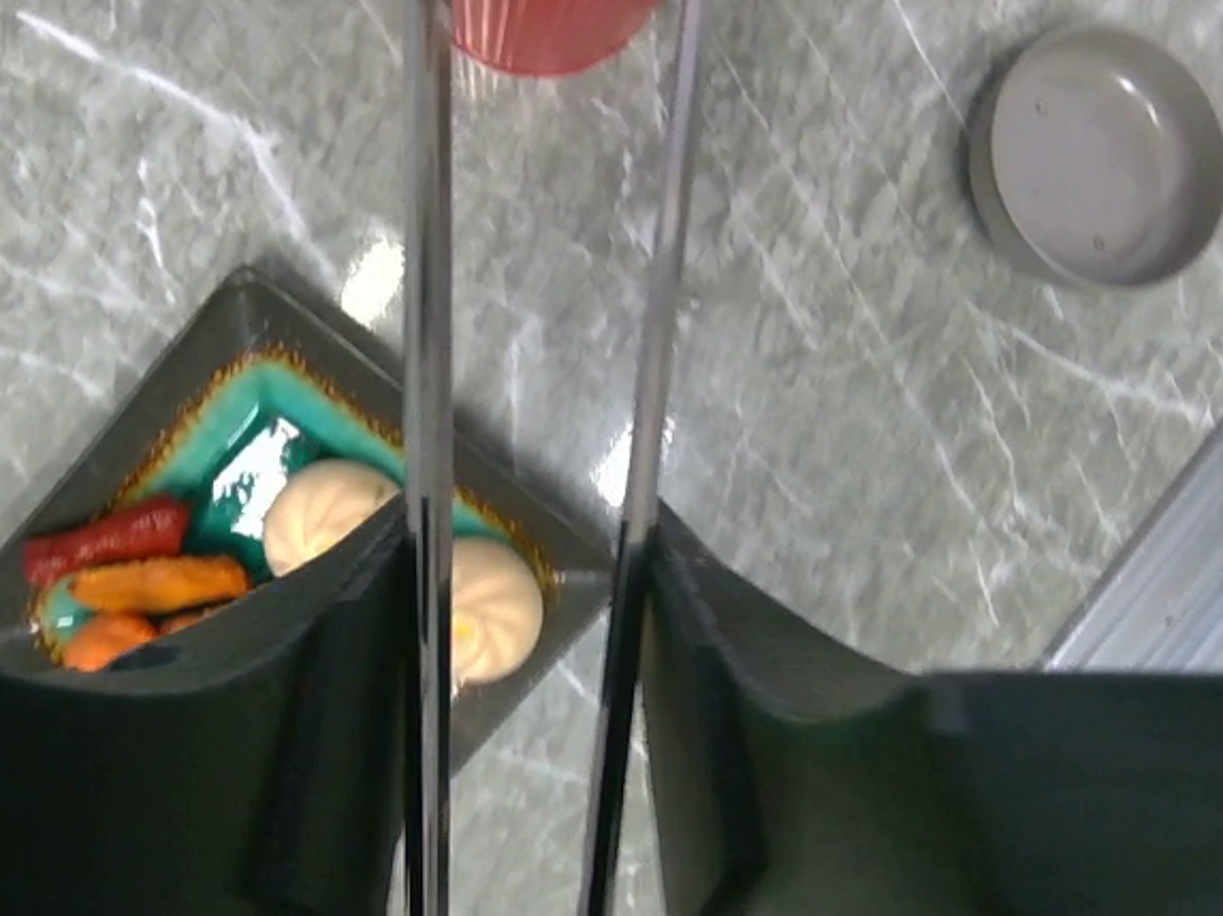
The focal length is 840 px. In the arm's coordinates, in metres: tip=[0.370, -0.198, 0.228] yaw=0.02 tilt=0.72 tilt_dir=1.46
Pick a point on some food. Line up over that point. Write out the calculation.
Food: at (327, 498)
Going straight down, the gripper lands at: (505, 366)
Gap right in the image ≈ -0.070 m
Gap up in the image ≈ -0.047 m
Image right, in the arm's axes = (cos(yaw), sin(yaw)) = (cos(0.02), sin(0.02)) = (1.000, 0.020)
Image up, in the arm's axes = (-sin(yaw), cos(yaw)) = (-0.020, 1.000)
Move = gap right × image right + gap up × image up = -0.070 × (1.000, 0.020) + (-0.047) × (-0.020, 1.000) = (-0.069, -0.048) m
New position = tip + move = (0.370, -0.198) + (-0.069, -0.048) = (0.301, -0.246) m
Distance to move = √((-0.069)² + (-0.048)²) = 0.084 m
Lined up to begin with (within 0.02 m)? 0.084 ≥ 0.02, so no
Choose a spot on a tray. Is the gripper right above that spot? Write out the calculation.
Tray: at (269, 366)
Going straight down, the gripper lands at: (505, 366)
Gap right in the image ≈ -0.094 m
Gap up in the image ≈ 0.003 m
Image right, in the arm's axes = (cos(yaw), sin(yaw)) = (cos(0.02), sin(0.02)) = (1.000, 0.020)
Image up, in the arm's axes = (-sin(yaw), cos(yaw)) = (-0.020, 1.000)
Move = gap right × image right + gap up × image up = -0.094 × (1.000, 0.020) + 0.003 × (-0.020, 1.000) = (-0.094, 0.001) m
New position = tip + move = (0.370, -0.198) + (-0.094, 0.001) = (0.276, -0.197) m
Distance to move = √((-0.094)² + 0.001²) = 0.094 m
Lined up (within 0.02 m)? 0.094 ≥ 0.02, so no
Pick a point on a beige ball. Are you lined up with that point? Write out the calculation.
Beige ball: at (498, 601)
Going straight down, the gripper lands at: (505, 366)
Gap right in the image ≈ -0.005 m
Gap up in the image ≈ -0.089 m
Image right, in the arm's axes = (cos(yaw), sin(yaw)) = (cos(0.02), sin(0.02)) = (1.000, 0.020)
Image up, in the arm's axes = (-sin(yaw), cos(yaw)) = (-0.020, 1.000)
Move = gap right × image right + gap up × image up = -0.005 × (1.000, 0.020) + (-0.089) × (-0.020, 1.000) = (-0.003, -0.089) m
New position = tip + move = (0.370, -0.198) + (-0.003, -0.089) = (0.367, -0.287) m
Distance to move = √((-0.003)² + (-0.089)²) = 0.089 m
Lined up (within 0.02 m)? 0.089 ≥ 0.02, so no
